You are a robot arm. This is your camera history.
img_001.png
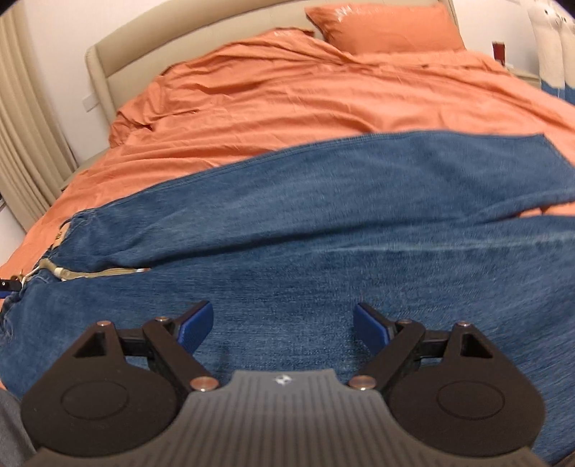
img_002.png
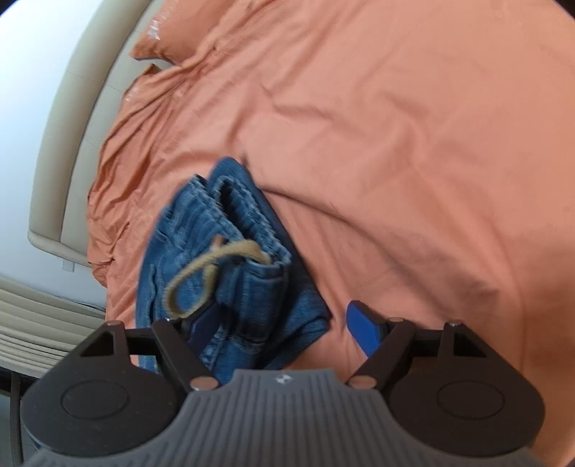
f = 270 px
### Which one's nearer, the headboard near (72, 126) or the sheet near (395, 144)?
The sheet is closer.

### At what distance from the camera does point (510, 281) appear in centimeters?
I'd estimate 7.5 cm.

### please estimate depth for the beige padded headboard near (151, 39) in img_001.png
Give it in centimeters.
I'd estimate 89.0 cm.

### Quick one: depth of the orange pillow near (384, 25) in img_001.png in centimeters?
About 72.8 cm from the camera.

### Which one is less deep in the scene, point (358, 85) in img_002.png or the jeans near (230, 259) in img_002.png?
It looks like the jeans near (230, 259) in img_002.png is nearer.

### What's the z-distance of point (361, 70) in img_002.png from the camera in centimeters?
Estimated at 17.0 cm.

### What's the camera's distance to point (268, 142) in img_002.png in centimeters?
Looks like 23.9 cm.

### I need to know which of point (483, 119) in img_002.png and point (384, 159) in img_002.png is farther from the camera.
That's point (384, 159) in img_002.png.

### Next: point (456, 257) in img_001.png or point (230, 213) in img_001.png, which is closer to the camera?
Looks like point (456, 257) in img_001.png.

